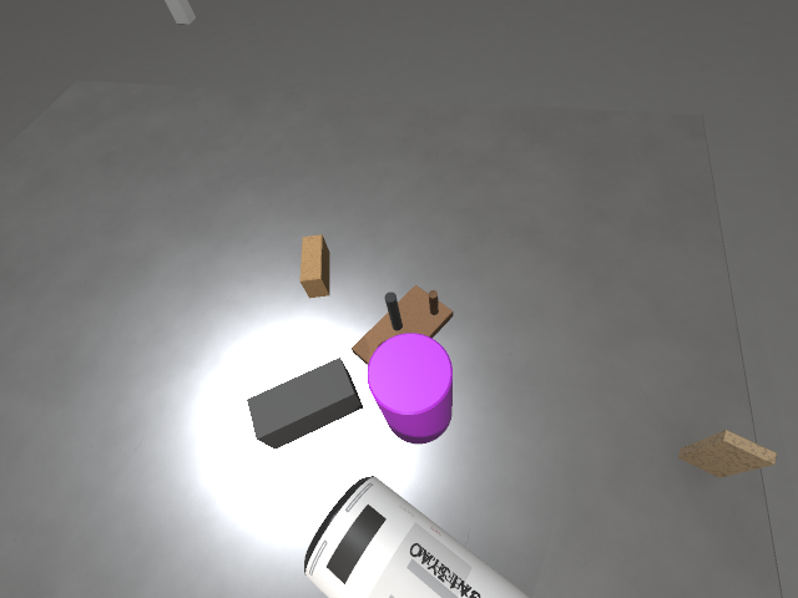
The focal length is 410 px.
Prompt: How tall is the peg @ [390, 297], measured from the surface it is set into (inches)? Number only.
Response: 1.9

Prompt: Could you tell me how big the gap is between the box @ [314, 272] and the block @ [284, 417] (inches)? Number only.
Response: 3.2

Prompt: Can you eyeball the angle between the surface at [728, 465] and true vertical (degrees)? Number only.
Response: 0

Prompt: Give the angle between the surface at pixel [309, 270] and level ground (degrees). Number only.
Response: 0

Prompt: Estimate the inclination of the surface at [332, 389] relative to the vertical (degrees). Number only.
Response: 90

